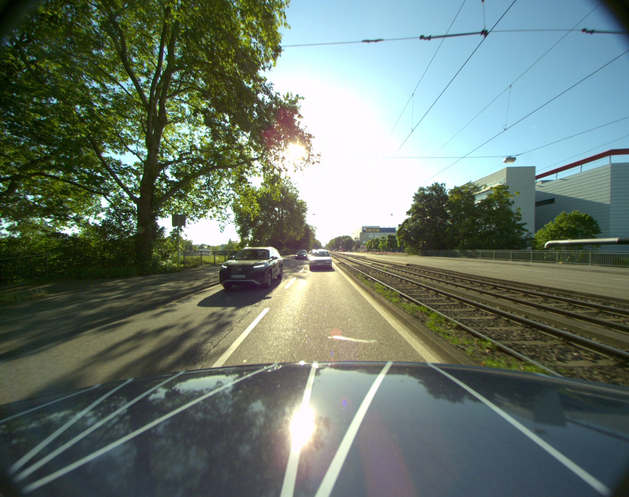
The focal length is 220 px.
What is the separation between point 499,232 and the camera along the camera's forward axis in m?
34.0

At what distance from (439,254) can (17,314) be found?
4884 centimetres

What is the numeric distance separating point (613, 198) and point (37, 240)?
95297 mm

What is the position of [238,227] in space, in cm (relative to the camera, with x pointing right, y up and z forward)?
(-1800, 544, 5176)

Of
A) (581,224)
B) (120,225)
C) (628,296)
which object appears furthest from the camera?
(581,224)

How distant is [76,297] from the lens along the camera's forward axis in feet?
22.7

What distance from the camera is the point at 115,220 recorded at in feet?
48.8

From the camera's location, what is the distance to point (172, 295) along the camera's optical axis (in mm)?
7728

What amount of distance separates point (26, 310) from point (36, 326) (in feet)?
5.85

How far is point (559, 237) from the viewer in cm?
3791

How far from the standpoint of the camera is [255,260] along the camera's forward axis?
10.6 metres

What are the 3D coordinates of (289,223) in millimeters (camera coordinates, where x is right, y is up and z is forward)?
(-5207, 5541, 44453)

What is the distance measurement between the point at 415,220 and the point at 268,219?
31701 mm

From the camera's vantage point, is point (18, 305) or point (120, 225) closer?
point (18, 305)

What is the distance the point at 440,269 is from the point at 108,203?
2384 cm

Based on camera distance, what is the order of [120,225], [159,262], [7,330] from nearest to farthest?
1. [7,330]
2. [159,262]
3. [120,225]

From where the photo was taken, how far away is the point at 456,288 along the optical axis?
34.0 ft

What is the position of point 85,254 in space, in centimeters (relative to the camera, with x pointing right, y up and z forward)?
(-1269, -19, 1216)

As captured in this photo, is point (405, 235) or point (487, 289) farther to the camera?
point (405, 235)

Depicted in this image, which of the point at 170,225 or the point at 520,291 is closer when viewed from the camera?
the point at 520,291

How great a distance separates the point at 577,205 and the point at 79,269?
3761 inches

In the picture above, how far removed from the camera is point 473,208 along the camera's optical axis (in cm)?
3822

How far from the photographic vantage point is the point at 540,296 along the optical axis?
7.89 meters
